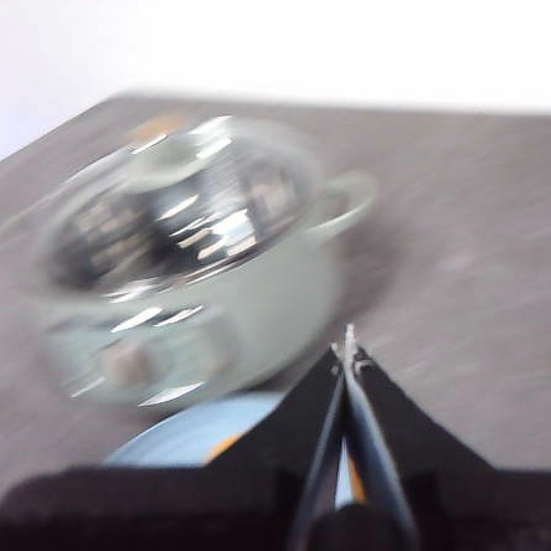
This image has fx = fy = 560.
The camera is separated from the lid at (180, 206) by 557 millimeters.
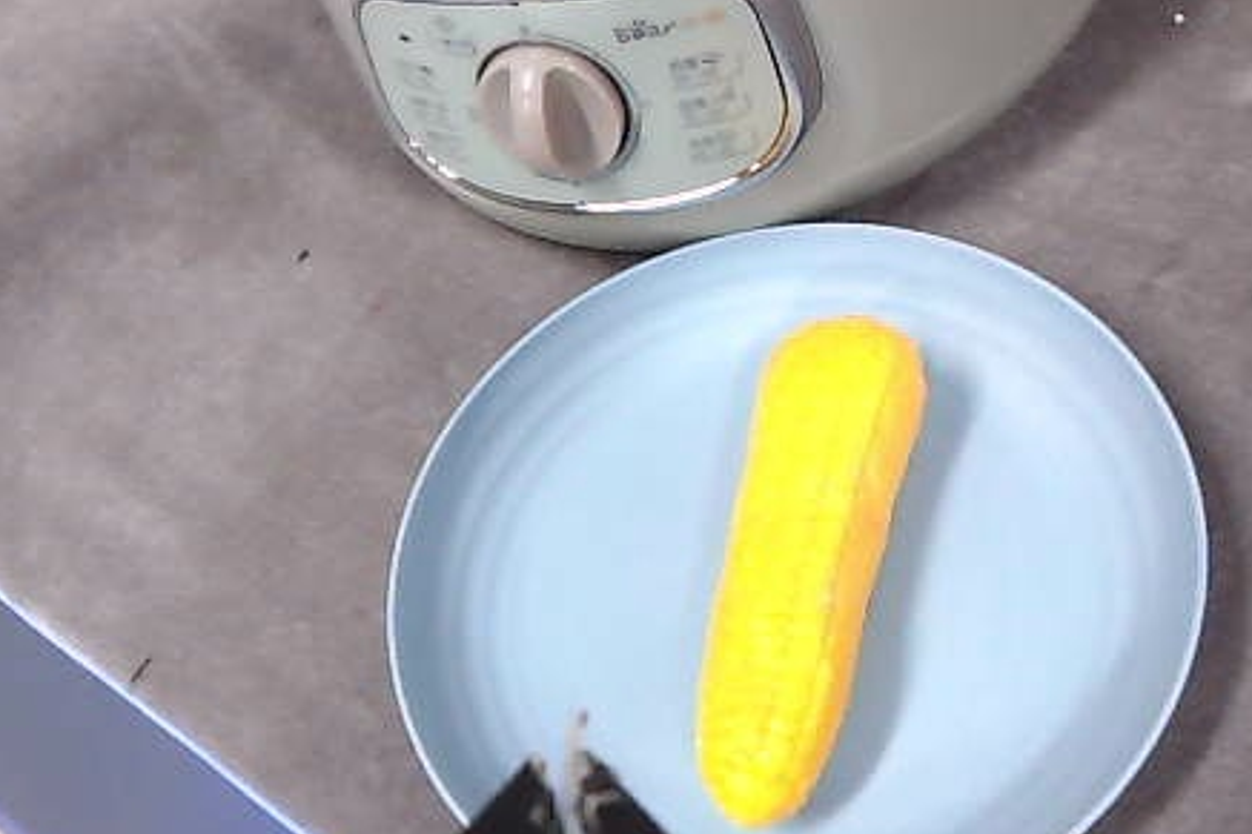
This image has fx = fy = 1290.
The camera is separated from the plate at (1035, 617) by 309 millimeters.
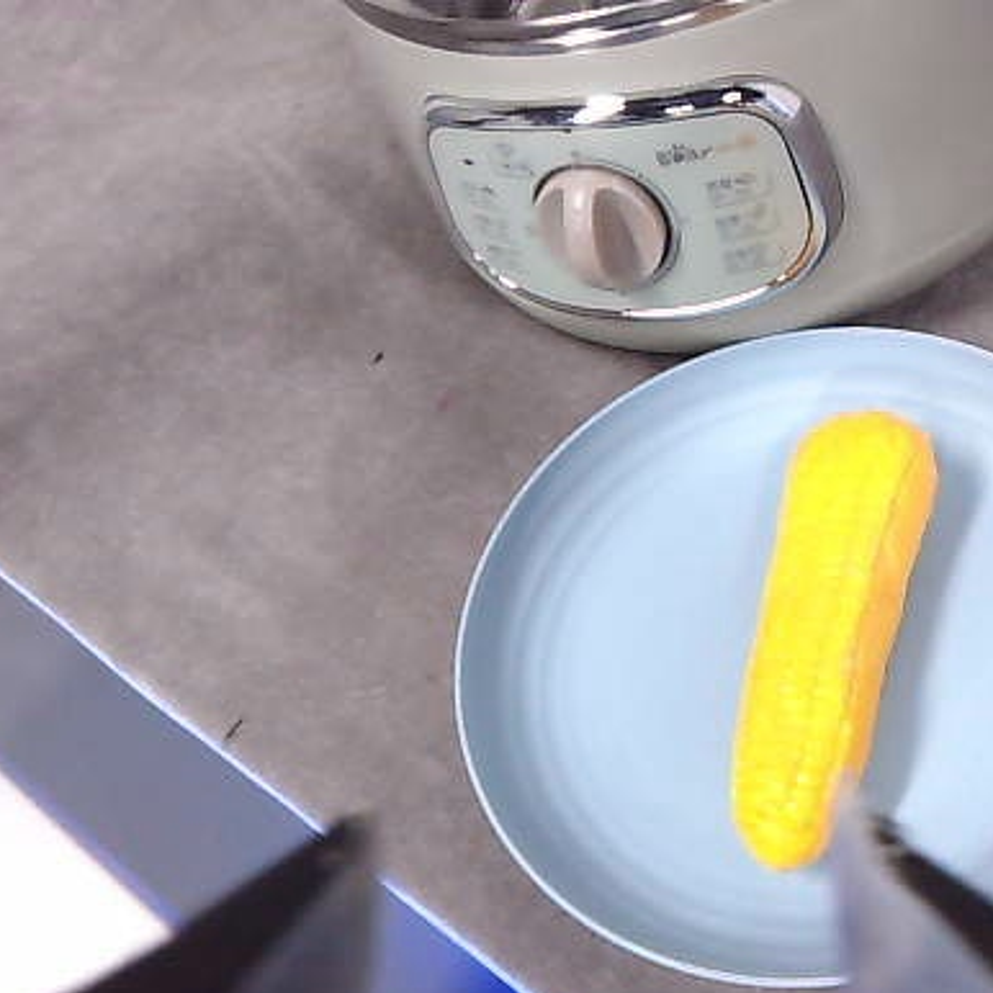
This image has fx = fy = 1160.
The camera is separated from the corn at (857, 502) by 312 millimeters.
